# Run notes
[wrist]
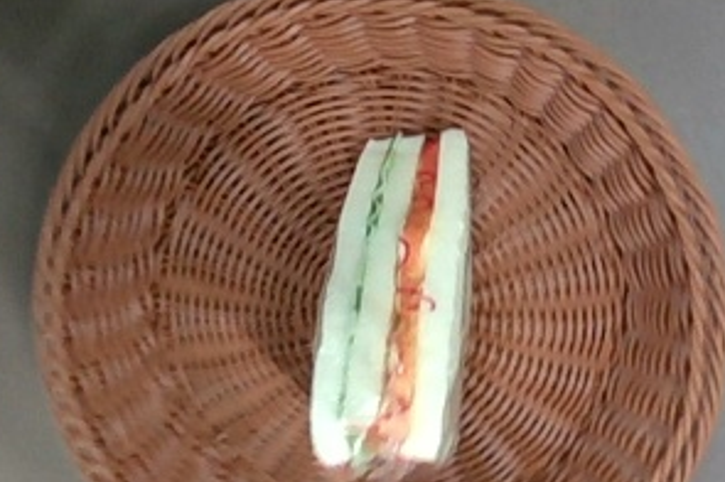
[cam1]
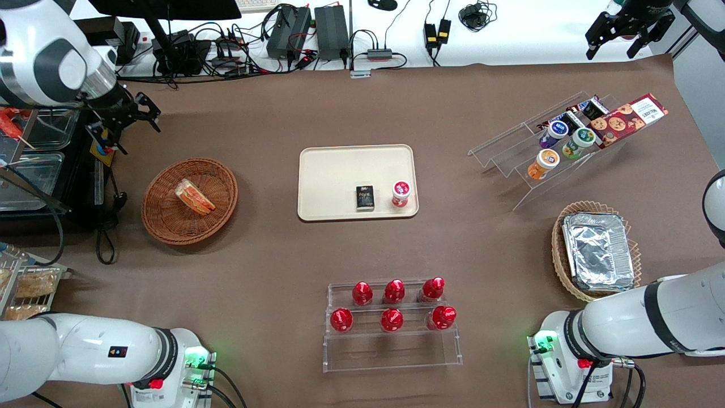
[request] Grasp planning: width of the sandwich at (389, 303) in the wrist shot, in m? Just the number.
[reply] 0.057
